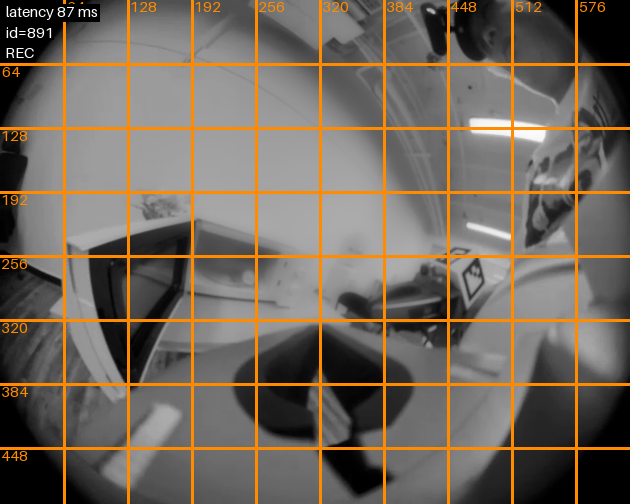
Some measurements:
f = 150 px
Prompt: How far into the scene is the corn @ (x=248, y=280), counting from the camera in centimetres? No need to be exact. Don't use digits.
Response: fifty centimetres

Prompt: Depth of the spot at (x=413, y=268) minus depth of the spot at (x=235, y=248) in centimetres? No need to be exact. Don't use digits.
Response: three hundred sixty-two centimetres

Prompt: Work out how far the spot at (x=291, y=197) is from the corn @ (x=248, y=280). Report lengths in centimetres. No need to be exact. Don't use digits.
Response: one hundred four centimetres

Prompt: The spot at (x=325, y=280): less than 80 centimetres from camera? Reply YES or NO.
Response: NO

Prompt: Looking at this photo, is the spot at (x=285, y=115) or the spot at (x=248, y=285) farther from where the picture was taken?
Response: the spot at (x=285, y=115)

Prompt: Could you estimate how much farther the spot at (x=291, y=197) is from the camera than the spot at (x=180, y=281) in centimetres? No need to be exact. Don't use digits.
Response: one hundred one centimetres

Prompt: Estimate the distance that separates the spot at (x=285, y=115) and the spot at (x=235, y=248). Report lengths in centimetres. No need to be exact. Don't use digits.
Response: one hundred twenty-seven centimetres

